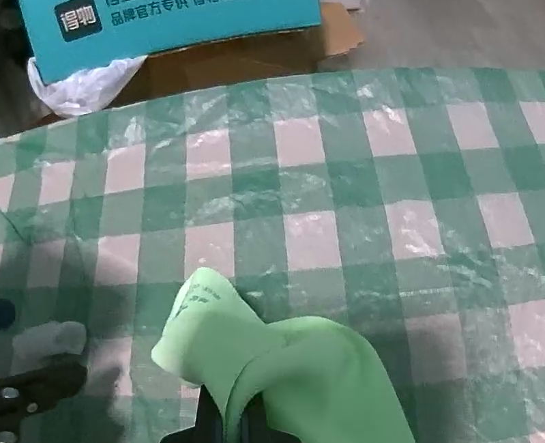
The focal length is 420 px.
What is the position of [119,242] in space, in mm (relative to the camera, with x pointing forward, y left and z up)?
(255, 97, -12)

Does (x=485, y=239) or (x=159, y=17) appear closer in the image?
(x=485, y=239)

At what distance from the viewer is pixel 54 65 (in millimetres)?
452

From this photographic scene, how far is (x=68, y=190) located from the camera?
280 mm

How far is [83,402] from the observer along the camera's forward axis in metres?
0.200

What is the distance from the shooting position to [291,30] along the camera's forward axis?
462 mm

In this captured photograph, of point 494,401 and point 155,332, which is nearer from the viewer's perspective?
point 494,401

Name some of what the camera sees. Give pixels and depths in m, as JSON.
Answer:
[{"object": "sock", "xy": [50, 344], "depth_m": 0.214}, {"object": "light green cloth", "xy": [313, 392], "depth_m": 0.119}]

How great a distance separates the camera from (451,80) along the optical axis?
0.273 m

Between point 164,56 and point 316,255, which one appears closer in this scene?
point 316,255

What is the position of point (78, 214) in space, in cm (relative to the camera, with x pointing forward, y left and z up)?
(27.0, 13.3, 0.8)

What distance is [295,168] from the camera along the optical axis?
0.264m

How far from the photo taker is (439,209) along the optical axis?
238 millimetres

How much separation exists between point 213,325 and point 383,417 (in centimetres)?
6.2

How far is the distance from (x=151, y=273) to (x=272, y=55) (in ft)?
1.213

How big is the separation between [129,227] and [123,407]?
11.4 cm

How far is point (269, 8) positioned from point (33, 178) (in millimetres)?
316

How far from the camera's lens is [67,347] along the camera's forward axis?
21.4 centimetres
